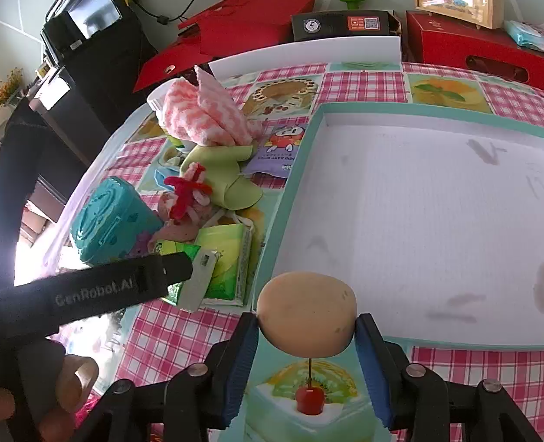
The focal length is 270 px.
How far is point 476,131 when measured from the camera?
20.7cm

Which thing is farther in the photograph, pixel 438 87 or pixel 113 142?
pixel 113 142

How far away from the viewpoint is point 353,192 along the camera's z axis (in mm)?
216

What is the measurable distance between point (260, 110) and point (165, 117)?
0.147 meters

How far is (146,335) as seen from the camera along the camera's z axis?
207 mm

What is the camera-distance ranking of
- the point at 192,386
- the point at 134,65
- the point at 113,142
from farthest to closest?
the point at 134,65 → the point at 113,142 → the point at 192,386

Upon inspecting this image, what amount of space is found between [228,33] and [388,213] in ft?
1.623

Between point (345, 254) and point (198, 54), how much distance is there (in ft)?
1.962

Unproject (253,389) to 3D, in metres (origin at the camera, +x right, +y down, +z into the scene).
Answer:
(-0.015, 0.112, 0.153)

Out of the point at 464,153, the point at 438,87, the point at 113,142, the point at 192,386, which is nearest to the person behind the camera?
the point at 192,386

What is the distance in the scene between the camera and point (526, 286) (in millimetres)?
120

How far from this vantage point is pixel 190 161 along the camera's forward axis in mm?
243

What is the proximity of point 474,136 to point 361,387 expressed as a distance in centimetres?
26.1

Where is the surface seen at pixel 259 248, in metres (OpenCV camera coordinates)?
(-0.011, 0.023, 0.217)

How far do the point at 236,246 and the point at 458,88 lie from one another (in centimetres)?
35.0

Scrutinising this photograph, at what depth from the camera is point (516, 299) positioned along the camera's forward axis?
0.391 feet

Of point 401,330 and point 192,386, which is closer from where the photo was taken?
point 192,386

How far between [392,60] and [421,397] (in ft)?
1.632

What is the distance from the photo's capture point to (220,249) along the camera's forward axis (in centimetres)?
20.2

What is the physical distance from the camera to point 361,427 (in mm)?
116

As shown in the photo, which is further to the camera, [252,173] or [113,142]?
[113,142]

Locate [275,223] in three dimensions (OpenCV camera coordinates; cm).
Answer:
(0.3, 0.2, 19.1)

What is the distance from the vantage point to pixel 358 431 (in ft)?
0.376
